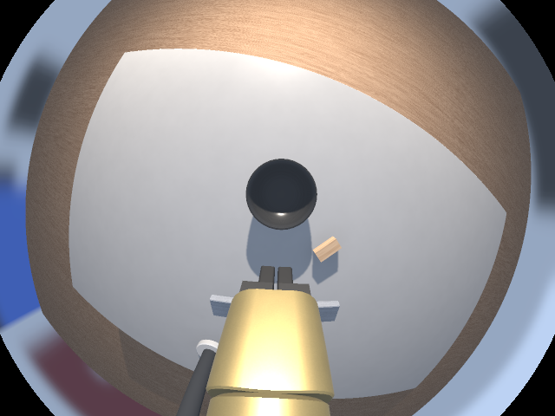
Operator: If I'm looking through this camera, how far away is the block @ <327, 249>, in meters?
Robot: Roughly 0.389 m
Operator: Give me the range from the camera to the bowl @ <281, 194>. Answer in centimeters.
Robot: Roughly 40.3 cm
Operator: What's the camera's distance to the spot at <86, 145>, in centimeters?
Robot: Roughly 39.3 cm
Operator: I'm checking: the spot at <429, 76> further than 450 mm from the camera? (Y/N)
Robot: Y
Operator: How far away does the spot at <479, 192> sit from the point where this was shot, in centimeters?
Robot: Roughly 40.5 cm
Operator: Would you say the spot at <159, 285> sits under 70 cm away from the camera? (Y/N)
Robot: Y
